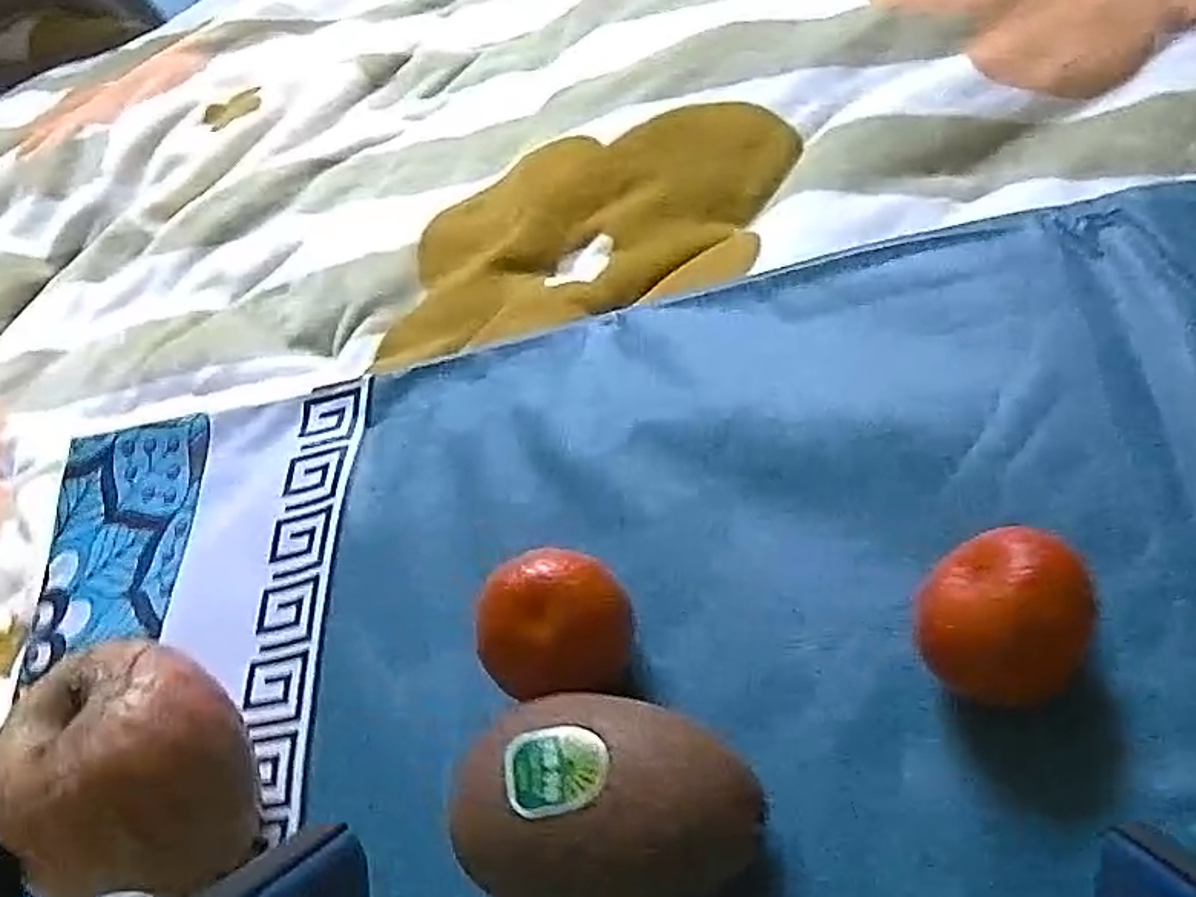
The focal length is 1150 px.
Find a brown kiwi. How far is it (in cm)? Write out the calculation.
Pixel: (592, 807)
Edge pixels: (451, 798), (764, 820)
Size in the image = √((764 − 451)² + (820 − 798)²) = 314 px
Real size ≈ 6.4 cm
Distance = focal length × real size / size in the image = 1150 × 6.4 / 314 = 23.4 cm
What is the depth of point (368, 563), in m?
0.32
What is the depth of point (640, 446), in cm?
31.3
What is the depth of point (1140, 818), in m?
0.22
